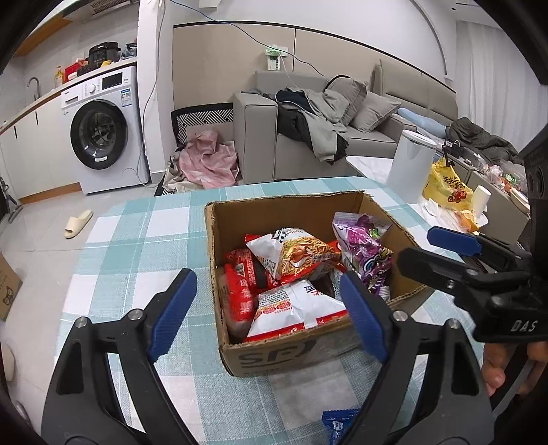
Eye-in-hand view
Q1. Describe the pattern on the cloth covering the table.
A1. It has a checked pattern in white, pale blue and teal.

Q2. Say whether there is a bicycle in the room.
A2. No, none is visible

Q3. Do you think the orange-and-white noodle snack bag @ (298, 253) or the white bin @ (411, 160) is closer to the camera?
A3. the orange-and-white noodle snack bag

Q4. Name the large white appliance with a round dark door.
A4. A washing machine

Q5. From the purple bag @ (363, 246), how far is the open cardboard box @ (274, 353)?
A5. 134 millimeters

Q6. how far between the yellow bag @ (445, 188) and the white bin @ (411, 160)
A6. 280 millimeters

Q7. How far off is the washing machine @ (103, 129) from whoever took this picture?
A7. 1182 millimeters

